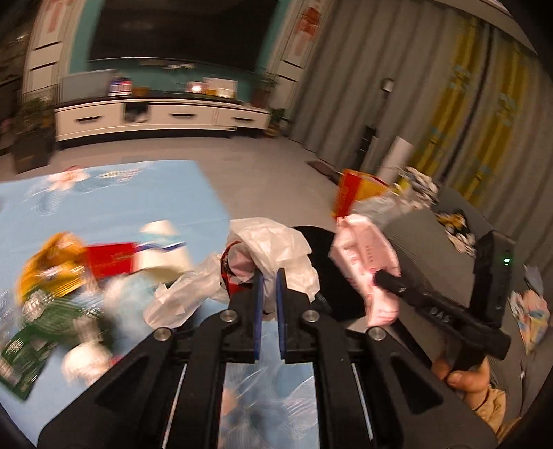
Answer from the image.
In camera coordinates, the bin at (325, 238) has a depth of 0.492 meters.
In camera coordinates, the crumpled white plastic bag at (276, 244) has a depth of 0.128 meters.
In camera coordinates, the red card at (110, 258) has a depth of 0.202 meters.
In camera coordinates, the white paper cup at (162, 251) has a depth of 0.233 meters.
In camera coordinates, the point at (290, 297) has a depth of 0.092 meters.
In camera coordinates, the grey sofa at (419, 244) has a depth of 0.694 meters.
Between the grey sofa at (419, 244) and the crumpled white plastic bag at (276, 244), the distance is 0.796 meters.
